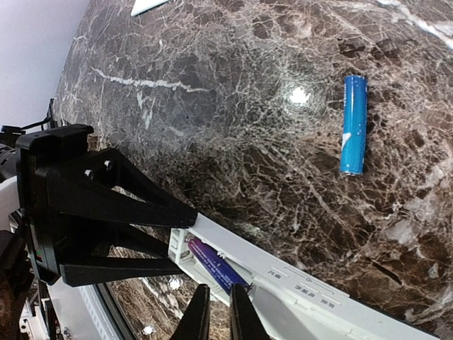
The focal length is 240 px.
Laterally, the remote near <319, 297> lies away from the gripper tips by 4 cm right.
